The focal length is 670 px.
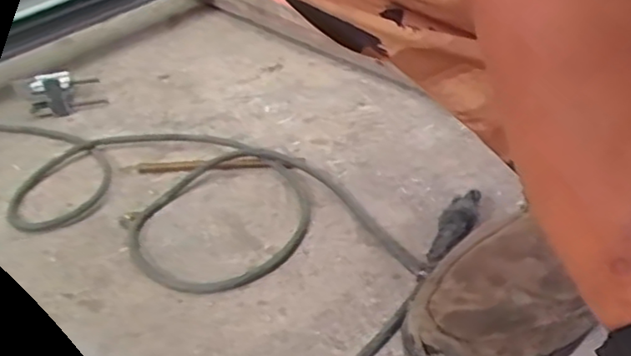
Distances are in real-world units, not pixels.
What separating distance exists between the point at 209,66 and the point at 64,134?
16.8 centimetres

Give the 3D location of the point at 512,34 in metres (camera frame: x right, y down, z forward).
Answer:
(0.064, -0.046, 0.216)

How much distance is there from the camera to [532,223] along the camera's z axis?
1.467 feet

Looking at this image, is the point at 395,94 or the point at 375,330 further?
the point at 395,94

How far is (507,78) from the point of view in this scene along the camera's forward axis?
0.225 meters

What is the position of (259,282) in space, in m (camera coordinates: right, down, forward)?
(-0.042, 0.077, 0.496)

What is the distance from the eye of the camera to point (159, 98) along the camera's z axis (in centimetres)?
69.5

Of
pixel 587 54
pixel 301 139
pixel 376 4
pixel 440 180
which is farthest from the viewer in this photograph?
pixel 301 139

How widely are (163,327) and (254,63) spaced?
34.8cm

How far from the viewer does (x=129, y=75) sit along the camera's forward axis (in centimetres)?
73.3

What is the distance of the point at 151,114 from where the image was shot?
2.208 ft

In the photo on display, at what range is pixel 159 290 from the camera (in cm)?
50.2

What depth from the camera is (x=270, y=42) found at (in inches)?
30.16

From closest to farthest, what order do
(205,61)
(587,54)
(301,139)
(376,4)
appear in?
(587,54) → (376,4) → (301,139) → (205,61)

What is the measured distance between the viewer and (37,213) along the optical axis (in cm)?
59.1

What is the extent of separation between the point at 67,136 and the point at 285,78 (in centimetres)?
23.1

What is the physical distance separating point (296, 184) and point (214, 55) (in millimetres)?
239

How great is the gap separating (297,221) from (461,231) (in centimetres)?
13.2

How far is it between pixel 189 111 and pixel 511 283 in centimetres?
38.1

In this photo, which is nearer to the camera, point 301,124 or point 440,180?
point 440,180

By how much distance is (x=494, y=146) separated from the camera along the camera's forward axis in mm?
387

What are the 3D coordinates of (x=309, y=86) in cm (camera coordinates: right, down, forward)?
(-0.7, -9.6, 70.2)

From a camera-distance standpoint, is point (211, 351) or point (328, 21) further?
point (211, 351)
